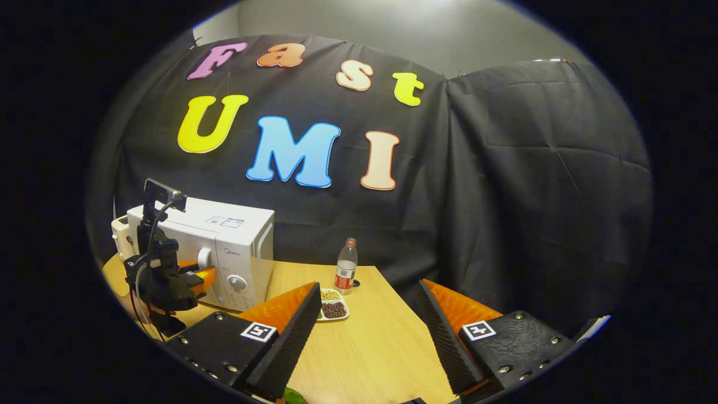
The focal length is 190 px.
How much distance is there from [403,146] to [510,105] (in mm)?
626

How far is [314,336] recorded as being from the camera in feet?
1.06

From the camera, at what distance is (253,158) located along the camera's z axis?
64.8 cm

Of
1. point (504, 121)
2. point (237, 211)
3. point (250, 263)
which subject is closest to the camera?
point (250, 263)

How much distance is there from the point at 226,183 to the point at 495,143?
3.866 feet

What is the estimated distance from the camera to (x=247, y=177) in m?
0.65

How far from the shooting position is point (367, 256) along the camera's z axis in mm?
822

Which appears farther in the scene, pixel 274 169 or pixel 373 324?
pixel 274 169

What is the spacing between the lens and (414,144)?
0.87m

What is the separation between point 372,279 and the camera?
65.6cm

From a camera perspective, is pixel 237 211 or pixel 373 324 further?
pixel 237 211

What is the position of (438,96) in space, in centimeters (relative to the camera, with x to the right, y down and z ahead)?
(47.9, -73.6, 91.8)

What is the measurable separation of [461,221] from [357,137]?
63.8 cm

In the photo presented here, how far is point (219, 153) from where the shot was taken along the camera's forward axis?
0.59 m

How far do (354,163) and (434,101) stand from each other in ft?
2.26

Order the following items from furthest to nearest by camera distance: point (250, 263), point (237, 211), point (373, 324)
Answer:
1. point (237, 211)
2. point (373, 324)
3. point (250, 263)

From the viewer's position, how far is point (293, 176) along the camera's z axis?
710 mm

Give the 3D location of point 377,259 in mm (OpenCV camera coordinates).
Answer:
(84, 304, 838)

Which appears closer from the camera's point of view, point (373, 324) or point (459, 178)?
point (373, 324)

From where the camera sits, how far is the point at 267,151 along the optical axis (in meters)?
0.67

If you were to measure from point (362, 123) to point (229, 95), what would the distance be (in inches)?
25.64

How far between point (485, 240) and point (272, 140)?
1026 mm

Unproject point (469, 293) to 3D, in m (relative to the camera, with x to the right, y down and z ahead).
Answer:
(0.516, 0.487, 0.680)
